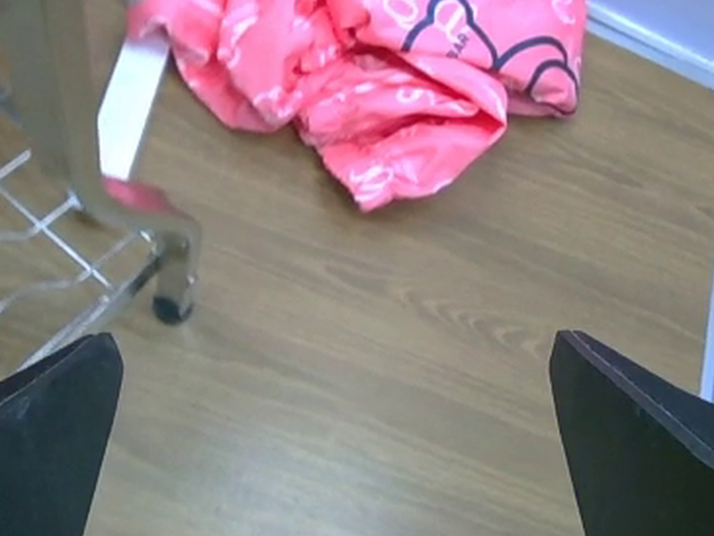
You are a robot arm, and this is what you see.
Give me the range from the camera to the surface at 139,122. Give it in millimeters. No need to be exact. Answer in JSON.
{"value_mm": 493}
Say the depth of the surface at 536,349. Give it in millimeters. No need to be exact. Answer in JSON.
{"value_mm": 531}
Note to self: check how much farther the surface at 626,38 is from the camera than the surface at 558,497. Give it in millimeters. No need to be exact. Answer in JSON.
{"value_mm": 184}
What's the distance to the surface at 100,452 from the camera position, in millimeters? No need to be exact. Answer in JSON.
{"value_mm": 142}
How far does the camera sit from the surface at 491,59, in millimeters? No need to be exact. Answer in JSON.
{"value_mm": 526}
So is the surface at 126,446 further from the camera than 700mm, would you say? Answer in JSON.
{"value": false}
